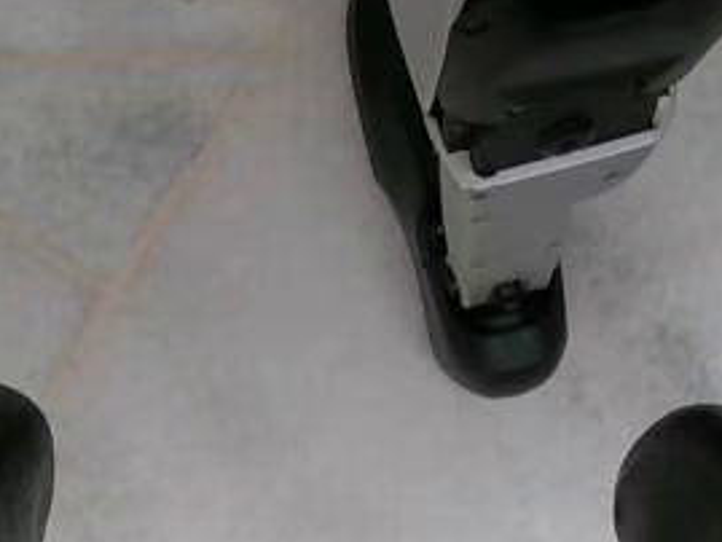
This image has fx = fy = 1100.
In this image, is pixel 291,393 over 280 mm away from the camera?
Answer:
Yes
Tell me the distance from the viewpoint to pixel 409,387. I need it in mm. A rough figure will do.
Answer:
525
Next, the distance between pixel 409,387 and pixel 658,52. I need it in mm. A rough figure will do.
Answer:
292
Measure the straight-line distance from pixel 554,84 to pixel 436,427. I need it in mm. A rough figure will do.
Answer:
291
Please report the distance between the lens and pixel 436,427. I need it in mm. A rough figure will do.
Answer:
529
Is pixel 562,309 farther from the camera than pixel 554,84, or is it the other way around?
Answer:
pixel 562,309
